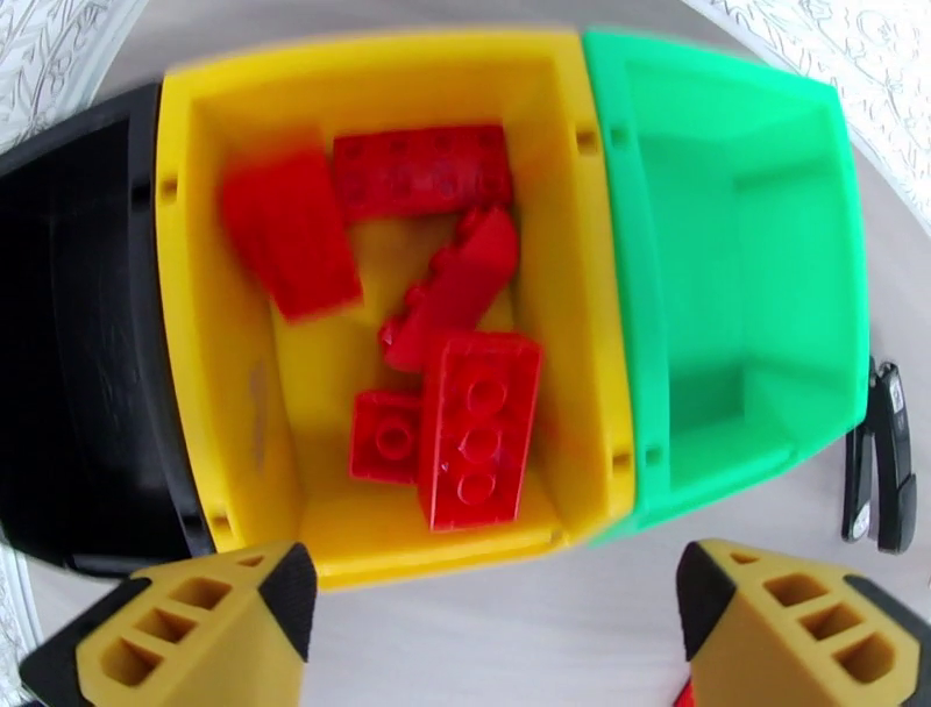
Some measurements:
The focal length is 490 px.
How far forward, along the gripper's axis, is the yellow bin at (x=267, y=388) from the tips of the jaws? Reply in plain English.
Answer: The approach-axis offset between the TCP and the yellow bin at (x=267, y=388) is 80 mm.
What vertical correction in the tool frame aligns the tool tip with the red lego at (x=483, y=377)? Reply in plain English.
Answer: From the hand camera's perspective, the red lego at (x=483, y=377) is offset from the gripper centerline by 10 mm up.
How far from the camera would you say the red lego at (x=483, y=377) is? Reply in plain English.
Answer: Seen from the camera, the red lego at (x=483, y=377) lies at a depth of 146 mm.
L/R offset to the yellow bin at (x=267, y=388) from the tips? Reply in plain English.
Answer: The TCP must translate sideways to align with the yellow bin at (x=267, y=388), by 76 mm left.
